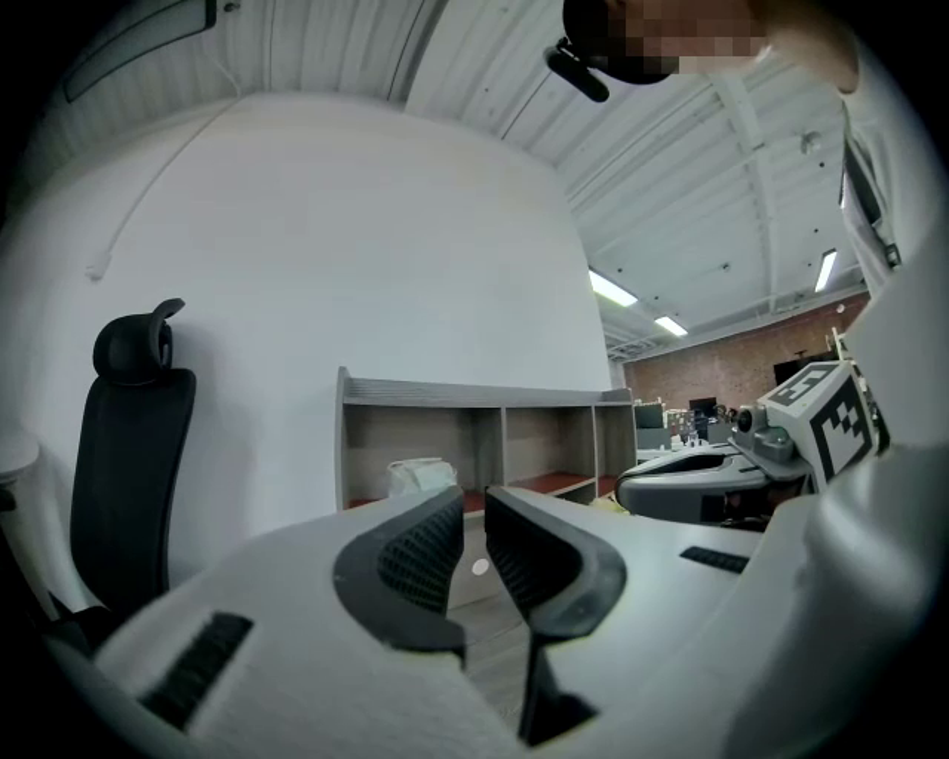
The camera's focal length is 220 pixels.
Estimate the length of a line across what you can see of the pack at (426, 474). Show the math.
Real size ≈ 13.5 cm
Edge pixels: (388, 480), (456, 470)
Apparent size = sqrt((456 - 388)^2 + (480 - 470)^2) = 69 px
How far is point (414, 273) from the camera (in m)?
0.560
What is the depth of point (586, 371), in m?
0.801
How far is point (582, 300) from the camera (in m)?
0.883
